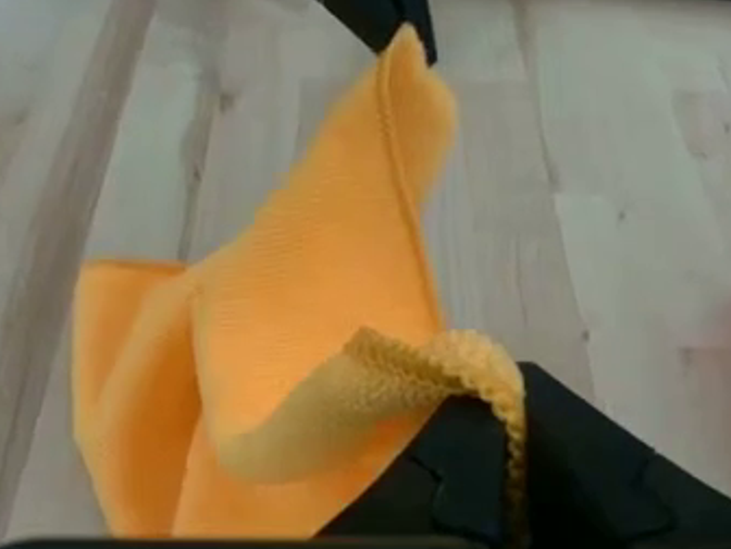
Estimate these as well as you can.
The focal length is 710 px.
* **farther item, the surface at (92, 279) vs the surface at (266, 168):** surface at (266, 168)
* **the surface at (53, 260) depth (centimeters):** 33.4
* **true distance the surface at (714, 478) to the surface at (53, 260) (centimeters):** 30.9
